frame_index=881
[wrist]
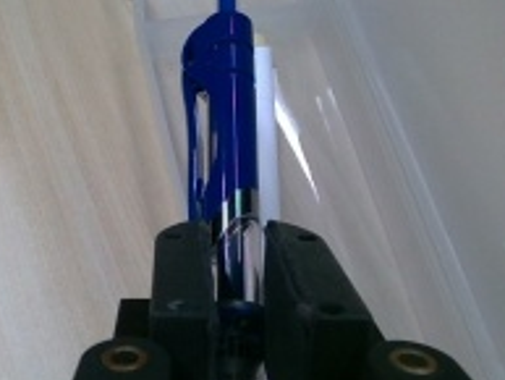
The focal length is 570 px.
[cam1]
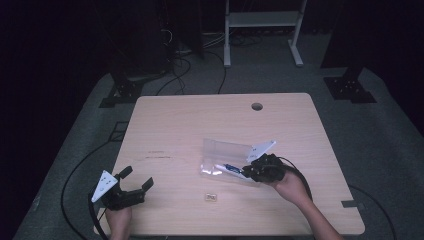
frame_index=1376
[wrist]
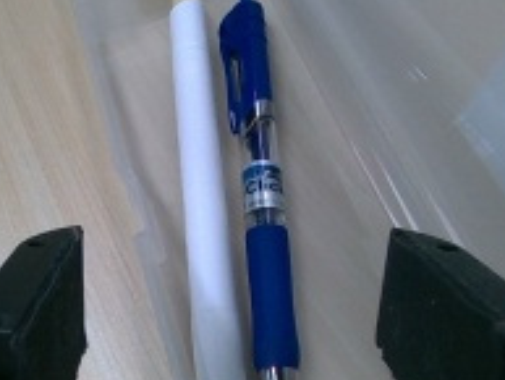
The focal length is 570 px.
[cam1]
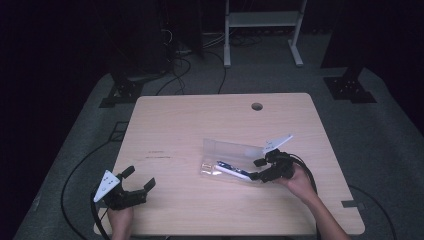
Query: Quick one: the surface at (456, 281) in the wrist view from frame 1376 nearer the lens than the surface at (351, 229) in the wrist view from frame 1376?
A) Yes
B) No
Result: A
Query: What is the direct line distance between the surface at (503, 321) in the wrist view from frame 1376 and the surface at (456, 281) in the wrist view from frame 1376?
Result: 0.4 in.
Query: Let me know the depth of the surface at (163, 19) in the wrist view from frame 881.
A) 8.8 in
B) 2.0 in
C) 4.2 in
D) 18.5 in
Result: A
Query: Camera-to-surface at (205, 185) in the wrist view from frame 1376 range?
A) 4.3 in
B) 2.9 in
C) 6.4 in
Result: C
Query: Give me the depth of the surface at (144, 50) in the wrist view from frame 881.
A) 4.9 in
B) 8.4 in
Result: B
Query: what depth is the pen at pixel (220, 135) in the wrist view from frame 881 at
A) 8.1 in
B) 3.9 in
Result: B
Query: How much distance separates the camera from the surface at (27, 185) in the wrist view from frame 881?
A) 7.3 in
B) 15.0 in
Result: A
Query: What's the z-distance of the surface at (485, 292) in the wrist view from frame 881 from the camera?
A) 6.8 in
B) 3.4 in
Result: A
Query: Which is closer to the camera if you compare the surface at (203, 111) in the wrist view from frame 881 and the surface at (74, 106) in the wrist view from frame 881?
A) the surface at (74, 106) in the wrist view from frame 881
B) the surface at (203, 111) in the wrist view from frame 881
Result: B
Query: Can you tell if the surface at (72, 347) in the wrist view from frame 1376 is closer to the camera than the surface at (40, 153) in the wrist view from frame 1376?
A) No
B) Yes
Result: B
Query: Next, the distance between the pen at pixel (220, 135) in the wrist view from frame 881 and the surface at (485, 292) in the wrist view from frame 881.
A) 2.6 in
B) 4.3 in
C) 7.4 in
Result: B
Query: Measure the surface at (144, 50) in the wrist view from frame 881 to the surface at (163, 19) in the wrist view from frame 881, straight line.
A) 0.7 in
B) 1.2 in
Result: A
